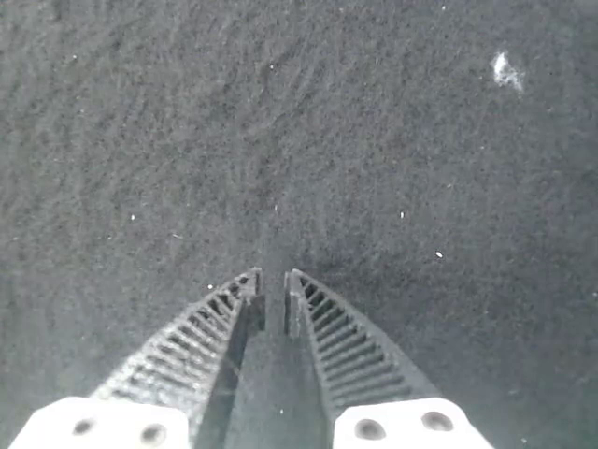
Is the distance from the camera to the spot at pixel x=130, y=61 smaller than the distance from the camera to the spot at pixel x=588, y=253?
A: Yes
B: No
B
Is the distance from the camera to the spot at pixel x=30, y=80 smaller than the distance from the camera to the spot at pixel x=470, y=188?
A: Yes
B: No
B
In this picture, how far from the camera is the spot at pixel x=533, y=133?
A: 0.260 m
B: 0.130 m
B
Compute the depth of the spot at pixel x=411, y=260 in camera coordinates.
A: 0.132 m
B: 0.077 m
A
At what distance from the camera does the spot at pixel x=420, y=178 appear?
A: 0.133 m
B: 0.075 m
A
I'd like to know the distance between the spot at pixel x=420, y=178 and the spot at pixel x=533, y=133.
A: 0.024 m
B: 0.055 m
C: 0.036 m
C
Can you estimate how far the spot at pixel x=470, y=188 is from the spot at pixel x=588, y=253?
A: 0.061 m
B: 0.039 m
B
